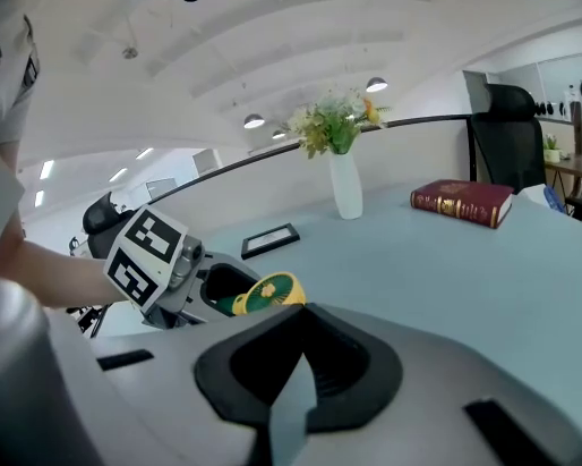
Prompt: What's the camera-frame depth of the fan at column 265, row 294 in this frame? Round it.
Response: about 21 centimeters

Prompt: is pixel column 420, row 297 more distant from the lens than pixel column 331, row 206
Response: no

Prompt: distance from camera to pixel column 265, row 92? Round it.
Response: about 401 centimeters

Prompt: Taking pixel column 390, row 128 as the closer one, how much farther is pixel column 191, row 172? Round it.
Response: about 413 centimeters

